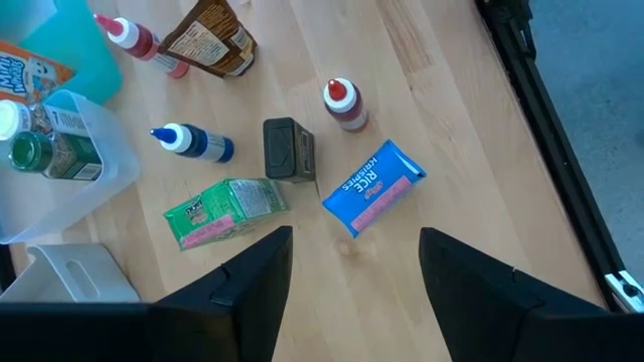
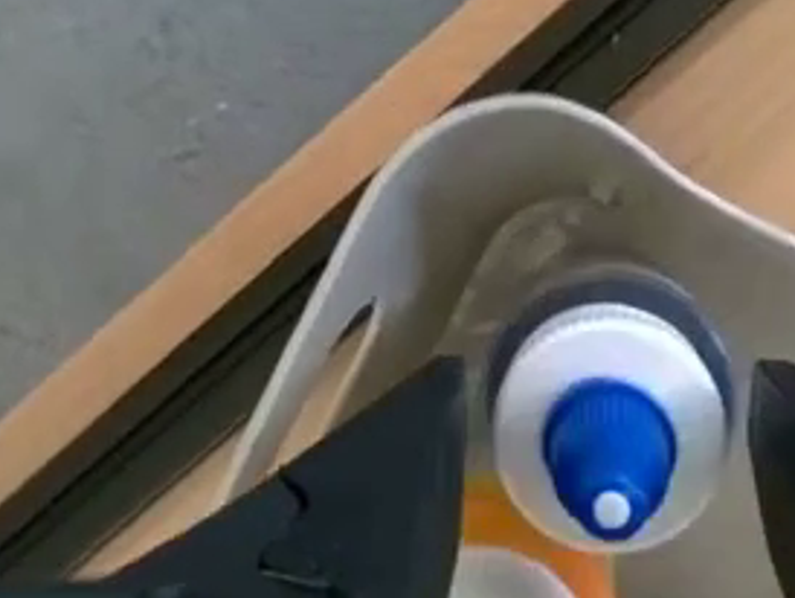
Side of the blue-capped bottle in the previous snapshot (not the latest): left.
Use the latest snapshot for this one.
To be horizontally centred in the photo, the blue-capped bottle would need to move left.
